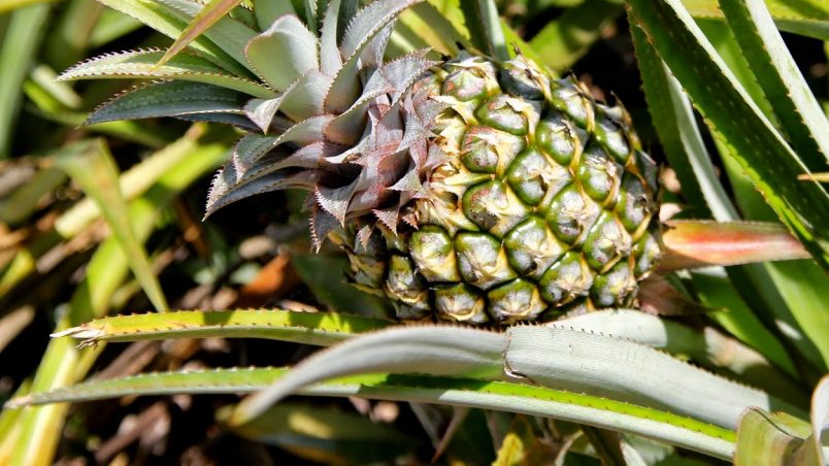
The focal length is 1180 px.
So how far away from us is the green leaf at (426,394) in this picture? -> 0.477 metres
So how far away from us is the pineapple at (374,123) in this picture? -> 0.500 metres
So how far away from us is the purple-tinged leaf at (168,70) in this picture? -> 0.463 metres
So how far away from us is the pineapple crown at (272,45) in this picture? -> 0.465 metres
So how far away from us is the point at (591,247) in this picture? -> 0.524 metres
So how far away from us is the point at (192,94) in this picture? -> 0.490 metres
